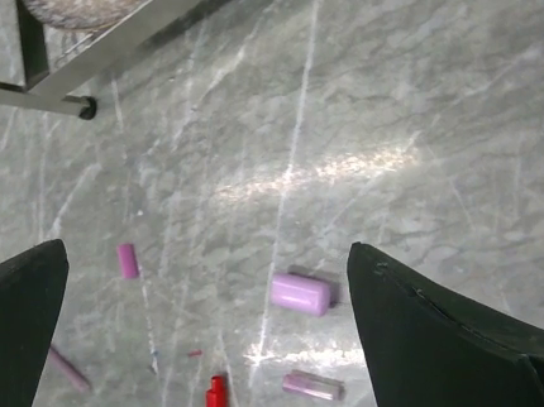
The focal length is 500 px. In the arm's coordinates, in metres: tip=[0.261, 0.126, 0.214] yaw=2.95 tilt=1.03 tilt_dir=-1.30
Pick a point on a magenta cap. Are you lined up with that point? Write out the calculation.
Magenta cap: at (306, 295)
Where the gripper would land if it went straight down: (410, 224)
Error right in the image ≈ -0.063 m
Error up in the image ≈ -0.049 m
Image right, in the arm's axes = (cos(yaw), sin(yaw)) = (cos(2.95), sin(2.95)) = (-0.982, 0.190)
Image up, in the arm's axes = (-sin(yaw), cos(yaw)) = (-0.190, -0.982)
Move = error right × image right + error up × image up = -0.063 × (-0.982, 0.190) + (-0.049) × (-0.190, -0.982) = (0.071, 0.036) m
Target = tip + move = (0.261, 0.126) + (0.071, 0.036) = (0.332, 0.162) m
Distance to move = √(0.071² + 0.036²) = 0.080 m
Lined up (within 0.02 m)? 0.080 ≥ 0.02, so no
